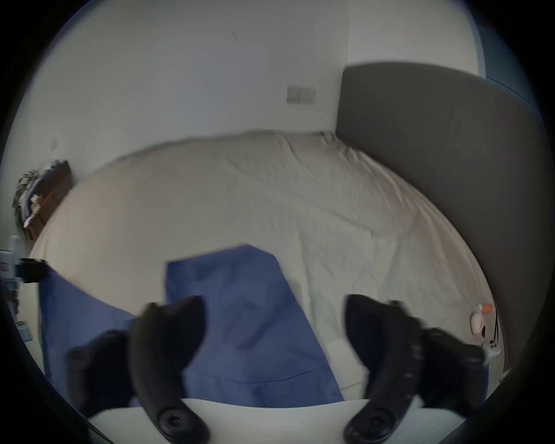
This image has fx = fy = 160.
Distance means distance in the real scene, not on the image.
need distance pixel (317, 165) to pixel (245, 114)
61.7 cm

Can you tell me whether pixel (317, 165) or pixel (239, 210) is closer to the camera?
Pixel (239, 210)

how far apart pixel (346, 253) and pixel (229, 266)
20.3 cm

Of pixel (179, 156) and pixel (346, 253), which has the smaller depth?
Pixel (346, 253)

